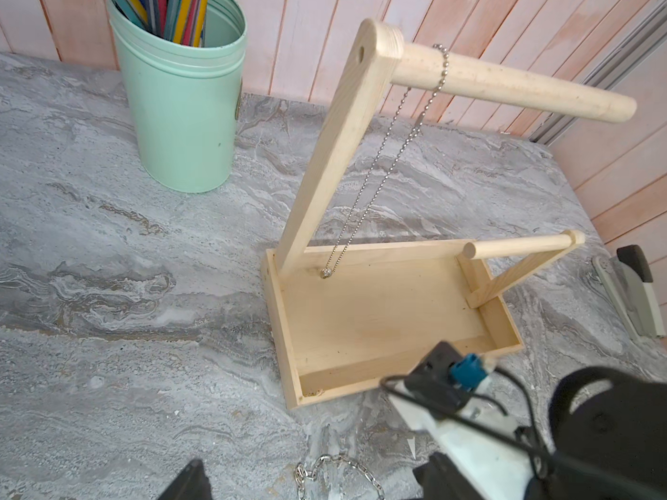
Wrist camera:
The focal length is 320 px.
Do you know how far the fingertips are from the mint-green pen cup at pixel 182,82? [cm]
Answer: Around 28.8 centimeters, I'd say.
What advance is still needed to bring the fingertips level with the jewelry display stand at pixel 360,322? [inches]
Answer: Approx. 9.9 inches.
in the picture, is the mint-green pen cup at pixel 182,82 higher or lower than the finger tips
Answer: The mint-green pen cup at pixel 182,82 is higher in the picture.
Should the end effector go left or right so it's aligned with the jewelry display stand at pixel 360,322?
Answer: Pretty sure it's right.
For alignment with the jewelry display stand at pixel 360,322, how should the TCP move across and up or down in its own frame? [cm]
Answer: Go 5.2 centimeters right and 11.6 centimeters down.
